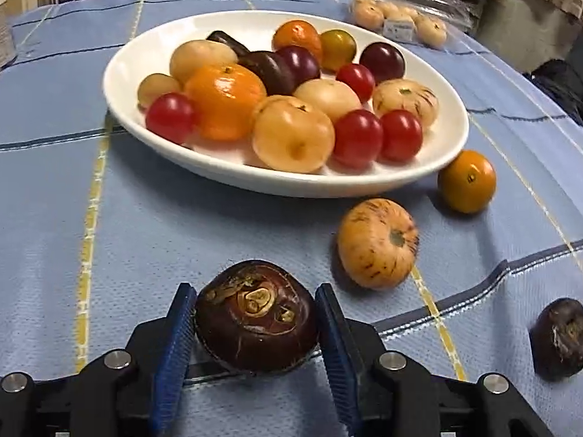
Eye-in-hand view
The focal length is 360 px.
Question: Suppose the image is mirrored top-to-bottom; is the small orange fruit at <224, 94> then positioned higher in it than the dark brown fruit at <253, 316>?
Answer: no

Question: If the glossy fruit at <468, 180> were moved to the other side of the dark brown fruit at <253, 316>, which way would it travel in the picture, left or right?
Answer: left

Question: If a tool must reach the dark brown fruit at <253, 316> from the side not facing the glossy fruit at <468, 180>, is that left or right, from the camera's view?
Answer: left

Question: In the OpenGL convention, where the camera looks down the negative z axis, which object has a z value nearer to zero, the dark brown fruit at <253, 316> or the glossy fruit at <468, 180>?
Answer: the dark brown fruit

